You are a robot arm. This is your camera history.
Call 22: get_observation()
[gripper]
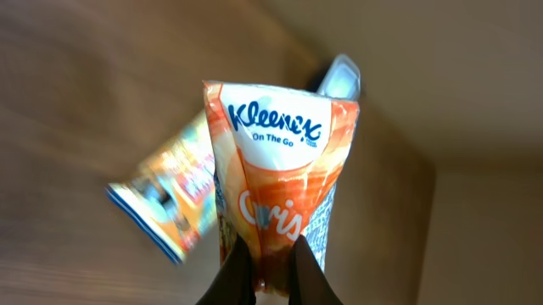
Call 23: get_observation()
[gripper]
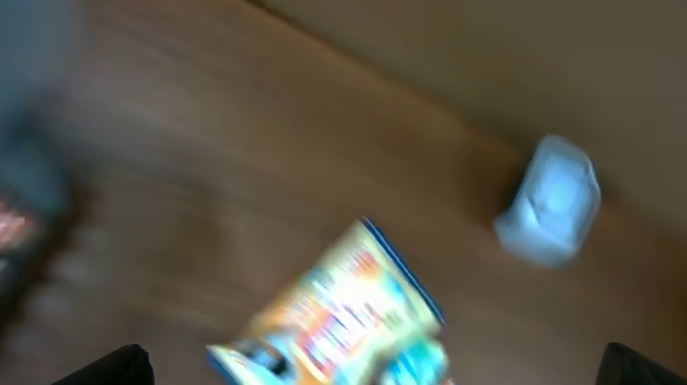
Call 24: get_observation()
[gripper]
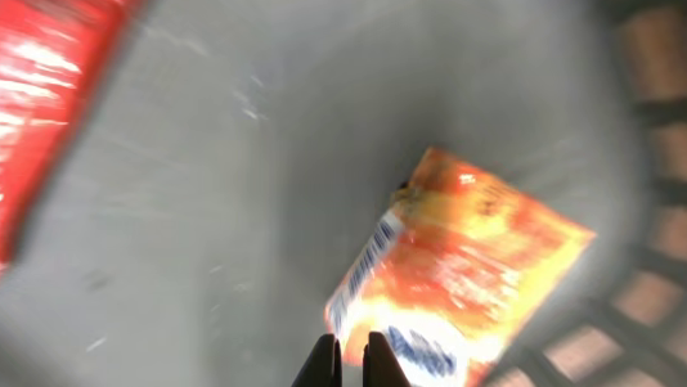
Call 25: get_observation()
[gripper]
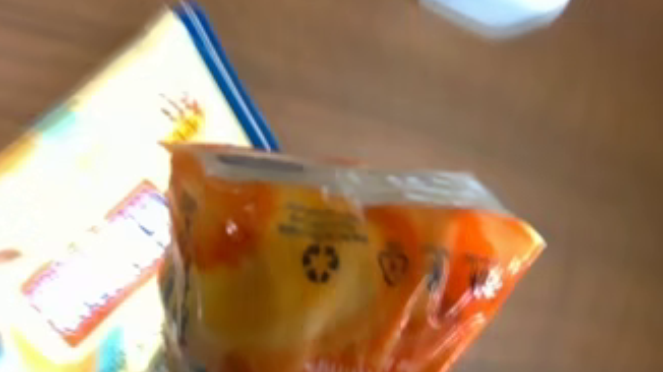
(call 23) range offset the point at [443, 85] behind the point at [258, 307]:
0.125 m
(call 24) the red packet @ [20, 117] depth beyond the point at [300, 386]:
0.049 m
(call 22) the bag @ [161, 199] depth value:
0.370 m
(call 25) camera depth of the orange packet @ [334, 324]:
0.081 m
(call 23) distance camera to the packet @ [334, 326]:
0.460 m
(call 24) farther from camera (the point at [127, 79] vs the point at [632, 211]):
the point at [632, 211]
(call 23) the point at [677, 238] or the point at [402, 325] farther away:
the point at [677, 238]
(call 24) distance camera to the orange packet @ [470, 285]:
0.123 m
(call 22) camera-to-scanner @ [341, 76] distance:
0.546 m
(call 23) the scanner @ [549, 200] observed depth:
0.539 m
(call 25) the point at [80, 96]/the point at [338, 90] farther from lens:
the point at [338, 90]
